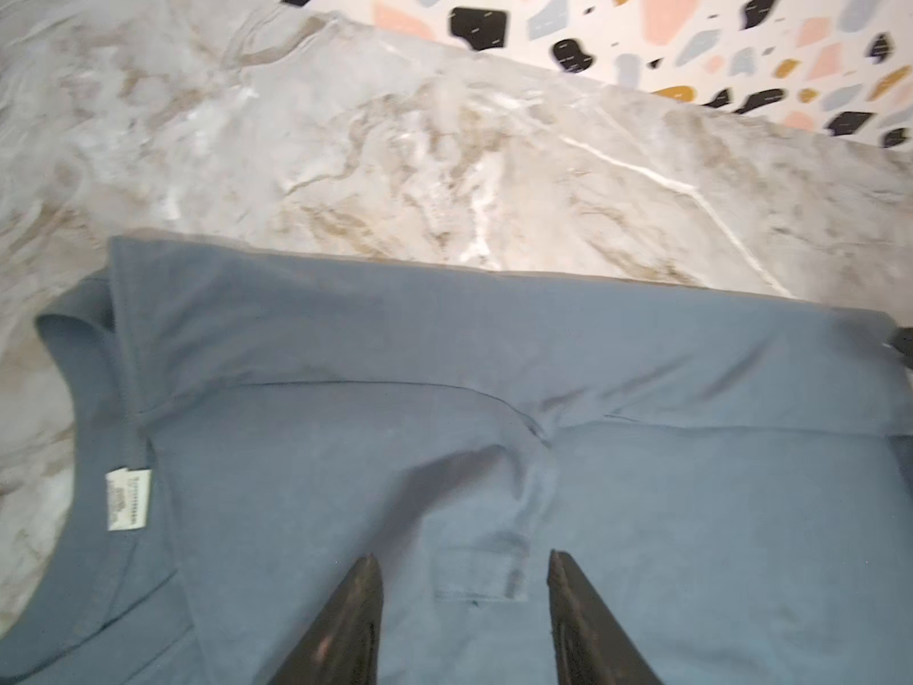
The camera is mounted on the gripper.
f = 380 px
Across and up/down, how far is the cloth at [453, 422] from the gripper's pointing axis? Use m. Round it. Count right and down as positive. (-0.01, 0.06)
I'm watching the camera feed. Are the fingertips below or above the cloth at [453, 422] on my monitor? below
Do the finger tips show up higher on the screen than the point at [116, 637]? yes
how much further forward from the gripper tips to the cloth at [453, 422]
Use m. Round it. 0.14
